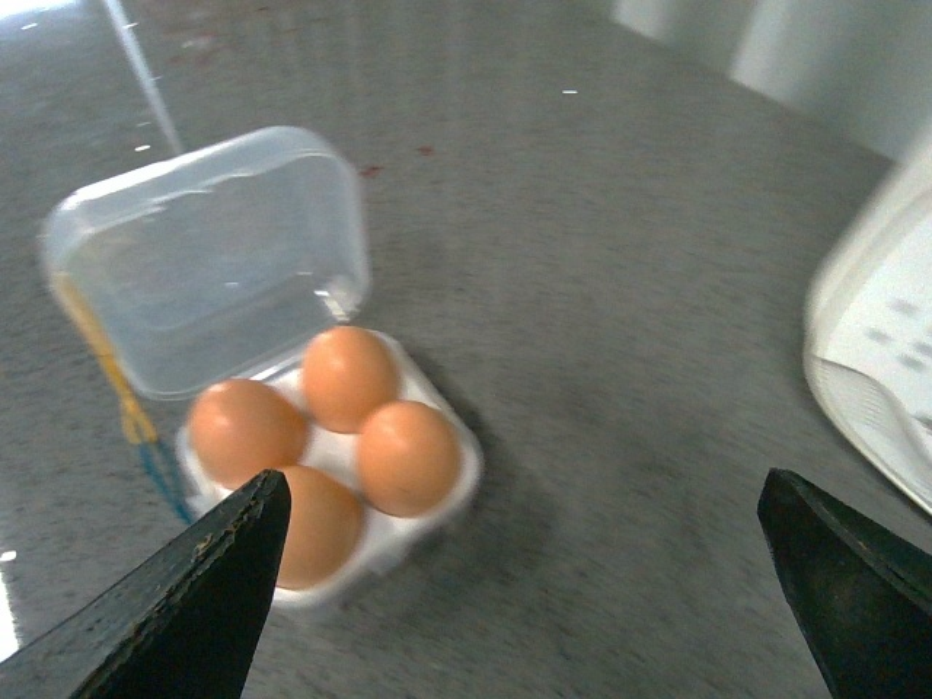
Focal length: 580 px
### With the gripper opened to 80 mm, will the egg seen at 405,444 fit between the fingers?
yep

